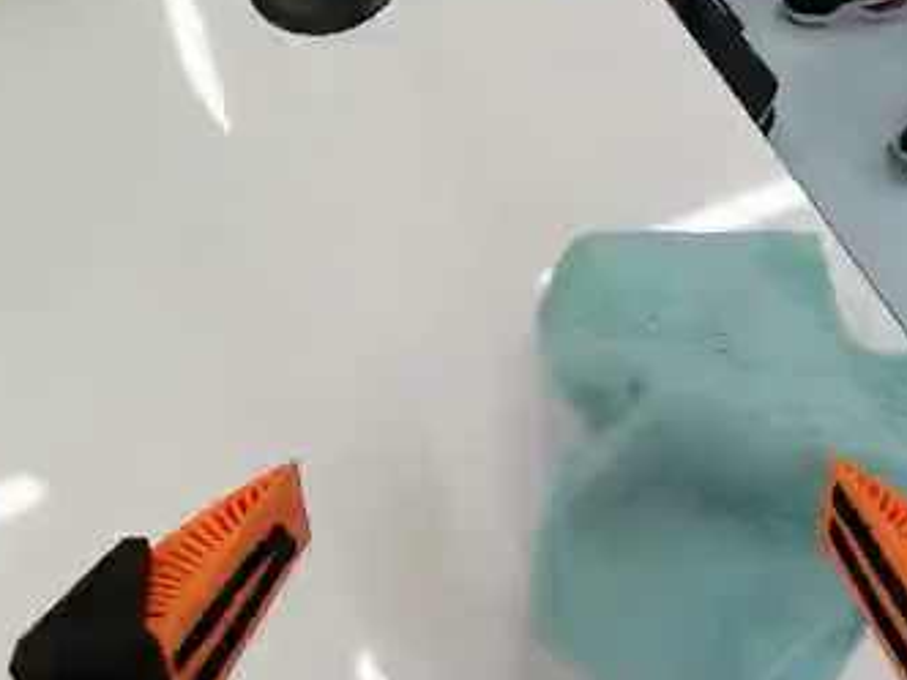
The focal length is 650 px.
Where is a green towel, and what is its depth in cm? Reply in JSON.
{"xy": [714, 378], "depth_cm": 23.3}
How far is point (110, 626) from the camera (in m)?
0.115
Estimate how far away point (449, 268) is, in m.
0.331
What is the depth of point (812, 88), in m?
1.389
